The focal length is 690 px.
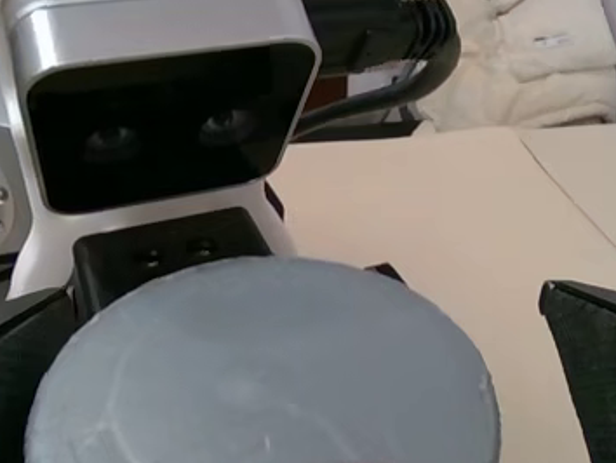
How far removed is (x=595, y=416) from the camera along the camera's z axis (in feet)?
0.29

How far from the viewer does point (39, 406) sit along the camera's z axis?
6.7cm

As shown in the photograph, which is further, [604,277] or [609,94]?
[609,94]

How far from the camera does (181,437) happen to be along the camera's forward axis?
6.3cm

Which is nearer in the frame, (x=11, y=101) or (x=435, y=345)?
(x=435, y=345)

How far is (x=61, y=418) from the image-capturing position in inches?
2.60

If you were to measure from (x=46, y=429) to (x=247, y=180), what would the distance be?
2.74 inches

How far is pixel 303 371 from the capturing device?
0.228 ft

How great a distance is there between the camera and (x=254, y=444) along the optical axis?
2.45 inches

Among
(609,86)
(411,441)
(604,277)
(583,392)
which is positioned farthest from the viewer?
(609,86)

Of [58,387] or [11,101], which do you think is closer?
[58,387]

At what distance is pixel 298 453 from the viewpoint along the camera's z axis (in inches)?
2.43

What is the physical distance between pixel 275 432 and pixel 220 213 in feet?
0.24

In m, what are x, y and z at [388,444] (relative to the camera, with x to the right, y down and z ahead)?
(0.007, 0.019, 0.063)

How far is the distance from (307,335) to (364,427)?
0.01m

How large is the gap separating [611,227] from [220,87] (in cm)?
45.7

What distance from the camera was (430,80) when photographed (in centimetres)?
14.4

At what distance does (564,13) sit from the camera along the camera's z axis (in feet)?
3.46

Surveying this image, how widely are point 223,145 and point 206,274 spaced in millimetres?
35

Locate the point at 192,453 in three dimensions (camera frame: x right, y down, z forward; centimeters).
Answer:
(-1.1, 2.0, 6.1)

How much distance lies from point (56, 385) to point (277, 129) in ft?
0.20

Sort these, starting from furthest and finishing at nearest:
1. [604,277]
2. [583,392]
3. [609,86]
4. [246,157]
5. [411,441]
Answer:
[609,86] → [604,277] → [246,157] → [583,392] → [411,441]

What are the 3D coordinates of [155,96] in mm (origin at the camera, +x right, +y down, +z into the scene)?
(-22, -19, 96)
